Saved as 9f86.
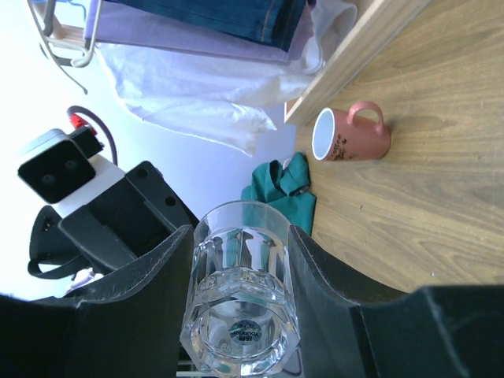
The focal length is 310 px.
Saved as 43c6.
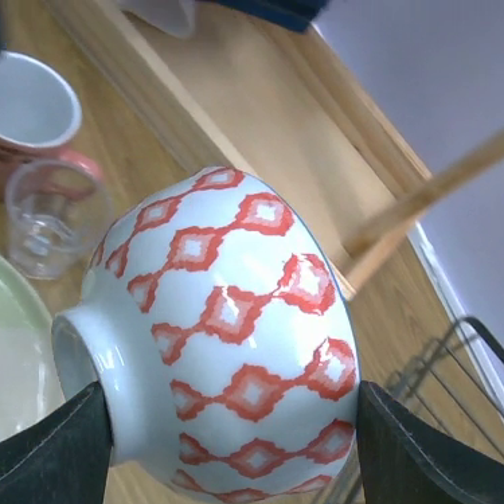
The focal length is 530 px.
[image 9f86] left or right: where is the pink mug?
right
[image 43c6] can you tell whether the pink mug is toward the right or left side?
left
